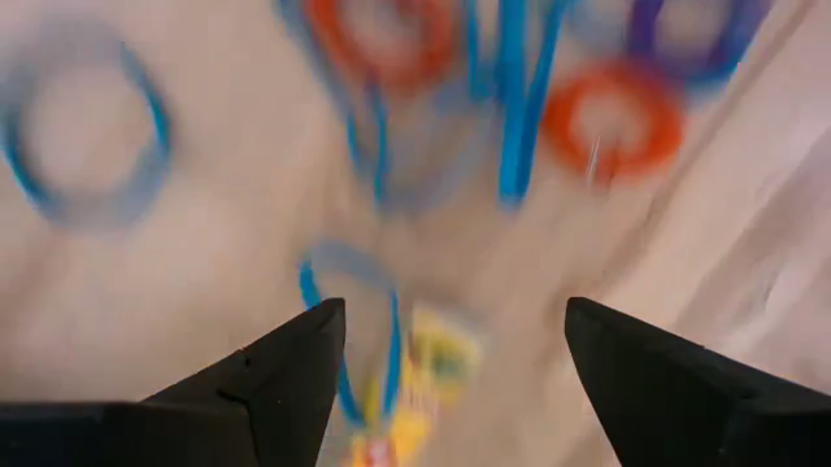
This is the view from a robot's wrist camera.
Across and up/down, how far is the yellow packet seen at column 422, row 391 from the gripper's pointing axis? 9 mm left; 71 mm down
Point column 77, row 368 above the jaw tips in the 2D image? no
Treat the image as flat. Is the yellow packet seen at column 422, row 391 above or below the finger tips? below
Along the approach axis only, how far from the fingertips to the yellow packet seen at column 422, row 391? 53 mm
